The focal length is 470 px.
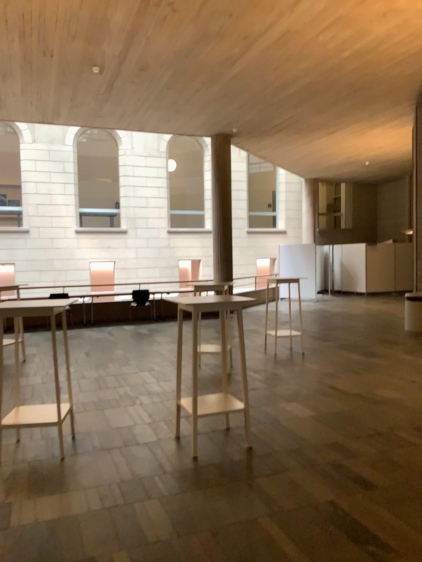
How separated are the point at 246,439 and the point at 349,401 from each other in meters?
1.45

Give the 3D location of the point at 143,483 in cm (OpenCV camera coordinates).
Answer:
(-46, 136, 312)

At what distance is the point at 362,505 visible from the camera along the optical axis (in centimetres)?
281

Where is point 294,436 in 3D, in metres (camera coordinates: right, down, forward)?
(0.69, 1.31, 3.88)

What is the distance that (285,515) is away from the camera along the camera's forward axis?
2691mm

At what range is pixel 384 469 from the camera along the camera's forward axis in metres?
3.29

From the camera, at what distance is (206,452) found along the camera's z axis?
3.58 m

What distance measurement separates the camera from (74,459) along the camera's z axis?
11.5 feet

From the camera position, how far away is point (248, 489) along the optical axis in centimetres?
300

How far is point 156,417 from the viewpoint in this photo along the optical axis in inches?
173

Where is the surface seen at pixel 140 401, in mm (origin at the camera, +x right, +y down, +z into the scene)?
(-737, 1268, 4836)

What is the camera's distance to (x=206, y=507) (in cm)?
280

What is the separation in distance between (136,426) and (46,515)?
1472 mm

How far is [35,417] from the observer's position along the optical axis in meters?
3.63
